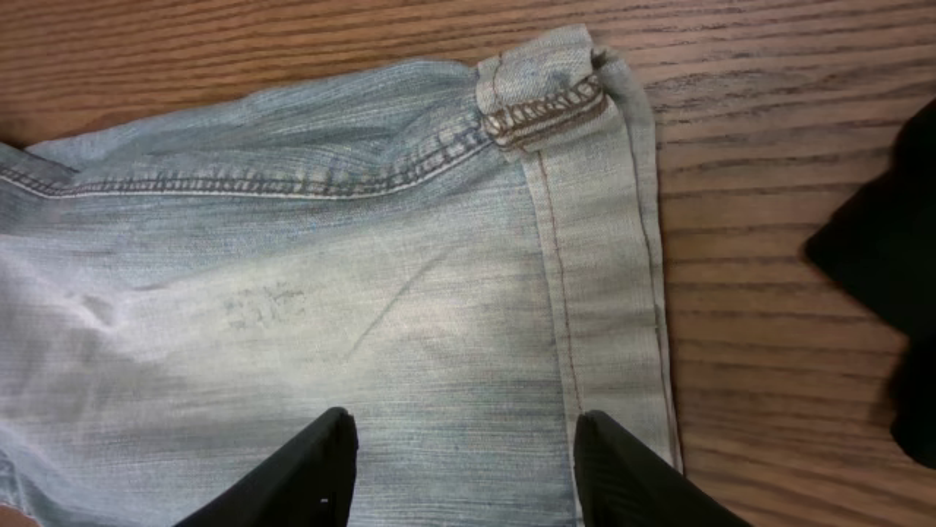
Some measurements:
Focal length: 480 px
Lateral shift needed to align the end effector with the faded denim shorts at [359, 242]? In cm, please.
left by 3.9 centimeters
What's the range from the camera to the black garment at [872, 249]? In cm, please.
13.1 centimeters
Determine whether the black garment at [872, 249] is positioned to the right of the gripper in the frame. Answer yes or no.
yes
Which vertical adjustment, up or down in the camera picture, aims the jaws straight at the black garment at [872, 249]?
up
